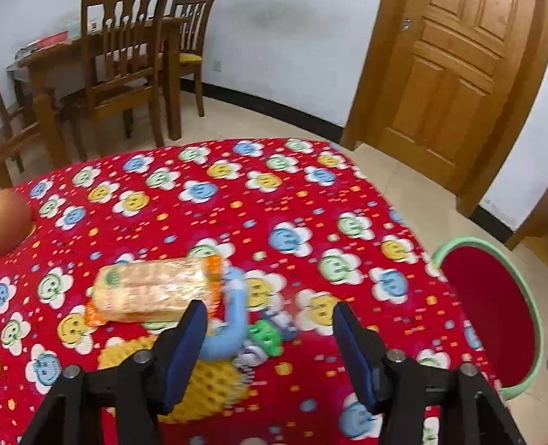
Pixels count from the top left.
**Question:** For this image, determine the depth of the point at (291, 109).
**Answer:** In this image, the depth of the point at (291, 109) is roughly 168.5 cm.

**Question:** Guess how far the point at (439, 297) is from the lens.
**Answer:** The image puts the point at (439, 297) at a depth of 20.2 cm.

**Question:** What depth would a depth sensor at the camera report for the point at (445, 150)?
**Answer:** Along the camera's viewing axis, the point at (445, 150) is 140.0 cm out.

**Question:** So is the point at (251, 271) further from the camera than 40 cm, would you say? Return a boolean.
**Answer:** false

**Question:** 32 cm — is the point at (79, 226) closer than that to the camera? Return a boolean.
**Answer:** true

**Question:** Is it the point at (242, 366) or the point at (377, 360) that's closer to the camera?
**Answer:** Of the point at (242, 366) and the point at (377, 360), nearest the camera position is the point at (377, 360).

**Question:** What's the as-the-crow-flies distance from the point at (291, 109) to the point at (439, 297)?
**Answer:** Taking depth into account, the point at (291, 109) and the point at (439, 297) are 171.1 cm apart.

